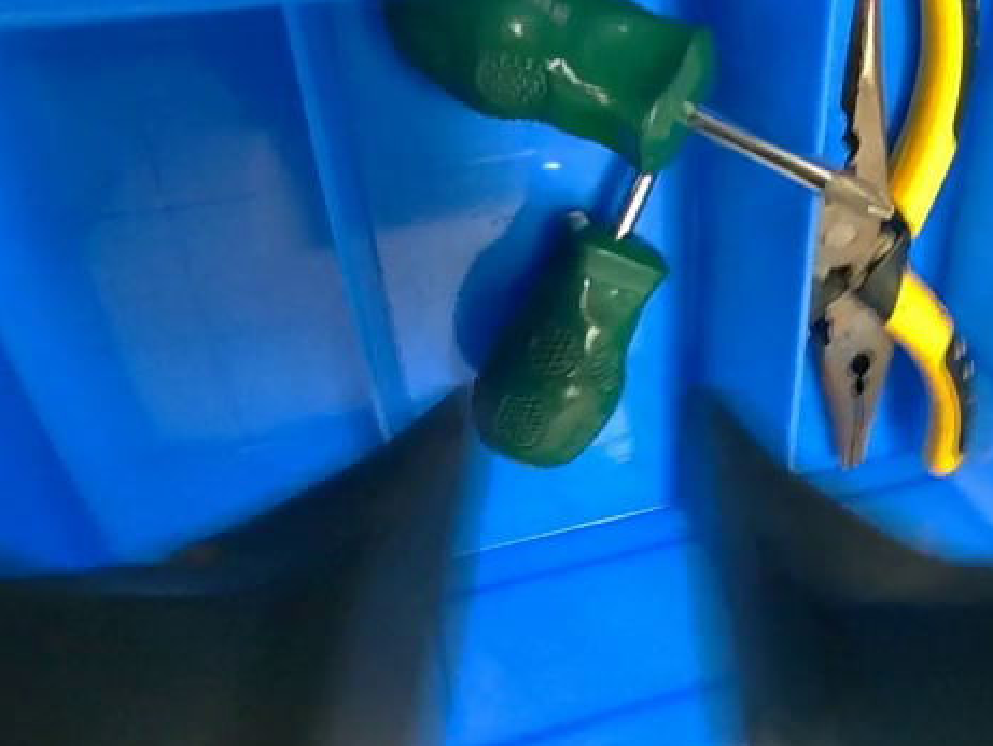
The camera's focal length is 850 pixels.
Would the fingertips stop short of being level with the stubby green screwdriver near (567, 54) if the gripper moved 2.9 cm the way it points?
Yes

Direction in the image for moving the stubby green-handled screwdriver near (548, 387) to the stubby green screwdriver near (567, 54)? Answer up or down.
Up

